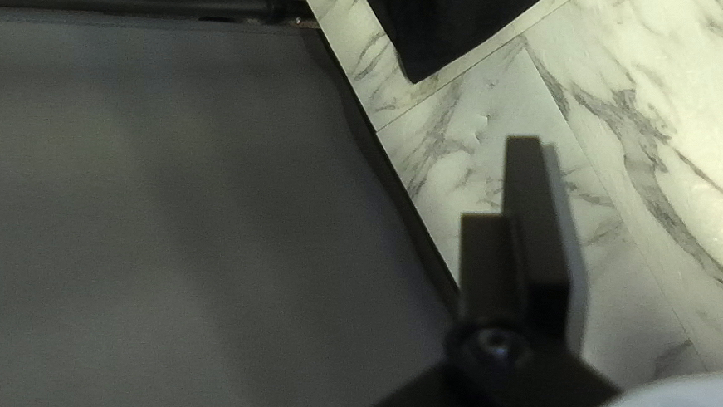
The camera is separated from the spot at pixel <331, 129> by 78.3 cm.
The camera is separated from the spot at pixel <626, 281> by 67.8 cm.
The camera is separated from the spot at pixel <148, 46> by 66.5 cm.
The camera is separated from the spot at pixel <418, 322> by 74.5 cm.
